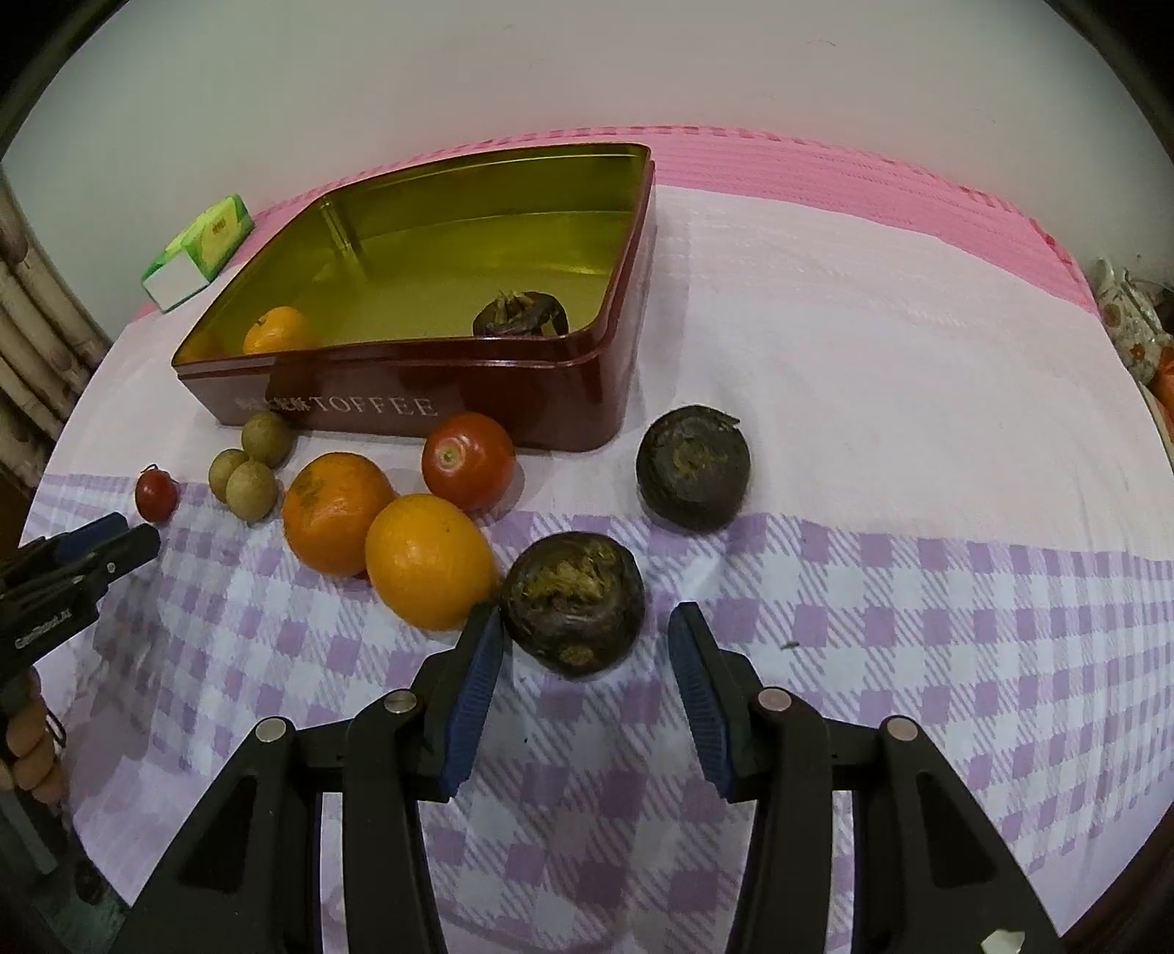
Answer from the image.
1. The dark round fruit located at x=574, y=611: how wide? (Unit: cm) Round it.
Around 4 cm across.
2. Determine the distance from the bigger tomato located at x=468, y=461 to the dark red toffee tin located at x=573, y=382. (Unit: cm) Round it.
Looks like 4 cm.
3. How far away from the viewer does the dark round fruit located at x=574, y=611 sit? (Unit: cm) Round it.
The dark round fruit located at x=574, y=611 sits about 11 cm away.
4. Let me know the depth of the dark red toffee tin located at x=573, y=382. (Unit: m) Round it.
Somewhere near 0.13 m.
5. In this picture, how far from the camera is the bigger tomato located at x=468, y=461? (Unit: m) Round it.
0.13 m from the camera.
